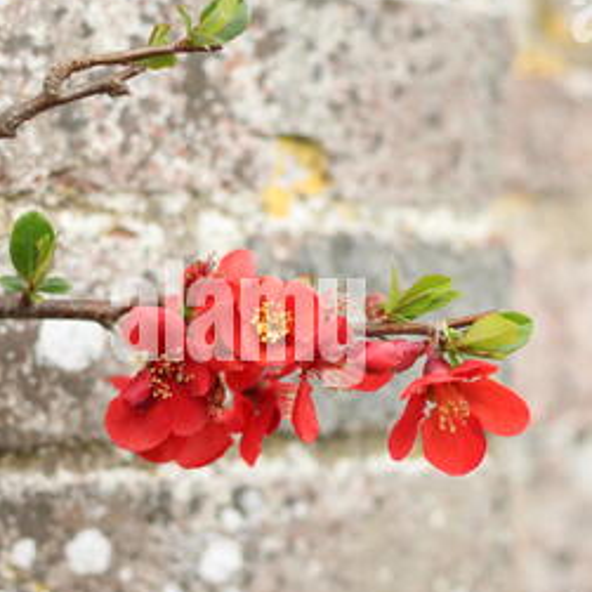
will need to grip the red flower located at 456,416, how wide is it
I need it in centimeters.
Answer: 4.1cm
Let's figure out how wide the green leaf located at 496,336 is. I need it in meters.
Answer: 0.013m
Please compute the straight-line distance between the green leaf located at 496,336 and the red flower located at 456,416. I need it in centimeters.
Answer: 2.8cm
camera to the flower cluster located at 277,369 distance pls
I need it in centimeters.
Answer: 70.1cm
